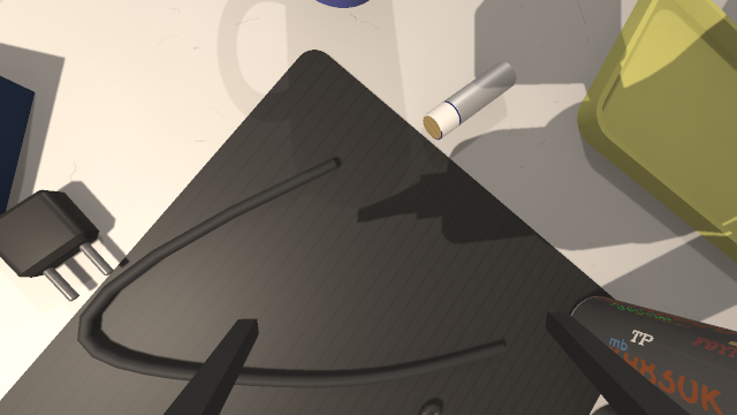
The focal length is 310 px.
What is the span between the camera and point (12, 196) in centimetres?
15.9

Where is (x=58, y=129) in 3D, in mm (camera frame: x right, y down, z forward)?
(-162, -41, 164)

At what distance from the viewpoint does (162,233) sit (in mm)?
172

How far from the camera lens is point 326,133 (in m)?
0.19

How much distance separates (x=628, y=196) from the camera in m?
0.24

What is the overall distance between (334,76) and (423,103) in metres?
0.06

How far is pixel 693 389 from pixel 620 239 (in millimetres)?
114

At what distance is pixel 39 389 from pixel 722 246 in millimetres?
459

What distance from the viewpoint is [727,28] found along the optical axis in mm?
246

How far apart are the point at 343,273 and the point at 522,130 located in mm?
158

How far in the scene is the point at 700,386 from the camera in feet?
0.47

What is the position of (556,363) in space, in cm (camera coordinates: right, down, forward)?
(13.1, 10.9, 21.9)

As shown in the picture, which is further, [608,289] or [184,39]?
[608,289]

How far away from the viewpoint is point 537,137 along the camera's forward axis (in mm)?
223

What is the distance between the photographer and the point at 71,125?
165 mm

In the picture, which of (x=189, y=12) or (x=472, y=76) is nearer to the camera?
(x=189, y=12)

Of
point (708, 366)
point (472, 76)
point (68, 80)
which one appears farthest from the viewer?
point (472, 76)
